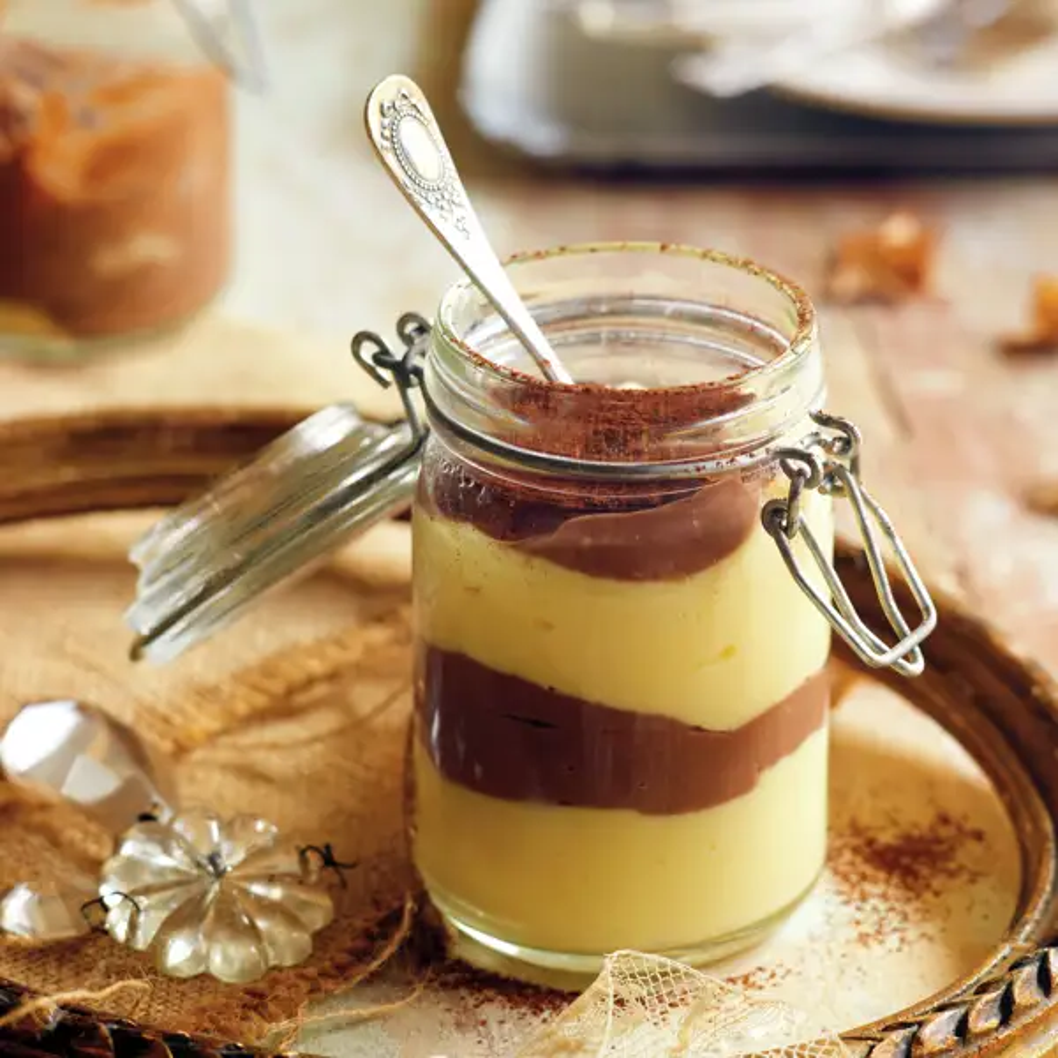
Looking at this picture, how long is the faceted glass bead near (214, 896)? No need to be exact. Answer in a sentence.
It's about 40 mm long.
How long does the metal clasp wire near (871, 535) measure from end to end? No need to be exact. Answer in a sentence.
It's 42 mm long.
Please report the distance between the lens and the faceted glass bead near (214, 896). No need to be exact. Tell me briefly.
About 489 mm from the camera.
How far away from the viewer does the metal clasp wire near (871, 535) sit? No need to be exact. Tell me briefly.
443 mm.
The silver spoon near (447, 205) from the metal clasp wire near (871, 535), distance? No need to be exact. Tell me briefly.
~85 mm
